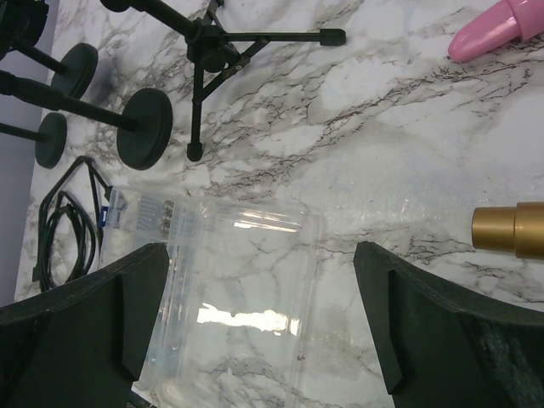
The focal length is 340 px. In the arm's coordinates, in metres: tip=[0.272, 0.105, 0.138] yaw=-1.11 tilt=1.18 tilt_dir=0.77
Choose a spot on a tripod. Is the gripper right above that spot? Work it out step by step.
Tripod: at (212, 53)
Going straight down, the gripper lands at: (368, 258)
Error right in the picture ~ -0.102 m
Error up in the picture ~ 0.183 m
Picture right, in the arm's axes = (cos(yaw), sin(yaw)) = (cos(-1.11), sin(-1.11)) = (0.445, -0.896)
Picture up, in the arm's axes = (-sin(yaw), cos(yaw)) = (0.896, 0.445)
Move = error right * picture right + error up * picture up = -0.102 * (0.445, -0.896) + 0.183 * (0.896, 0.445) = (0.119, 0.173) m
New position = tip + move = (0.272, 0.105) + (0.119, 0.173) = (0.391, 0.278) m
Distance to move = sqrt(0.119**2 + 0.173**2) = 0.210 m
Lined up (within 0.02 m)? 0.210 >= 0.02, so no
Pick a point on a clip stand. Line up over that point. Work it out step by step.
Clip stand: at (144, 123)
Going straight down, the gripper lands at: (368, 258)
Error right in the picture ~ -0.272 m
Error up in the picture ~ 0.182 m
Picture right, in the arm's axes = (cos(yaw), sin(yaw)) = (cos(-1.11), sin(-1.11)) = (0.445, -0.896)
Picture up, in the arm's axes = (-sin(yaw), cos(yaw)) = (0.896, 0.445)
Move = error right * picture right + error up * picture up = -0.272 * (0.445, -0.896) + 0.182 * (0.896, 0.445) = (0.042, 0.325) m
New position = tip + move = (0.272, 0.105) + (0.042, 0.325) = (0.314, 0.430) m
Distance to move = sqrt(0.042**2 + 0.325**2) = 0.328 m
Lined up already (within 0.02 m)? 0.328 >= 0.02, so no
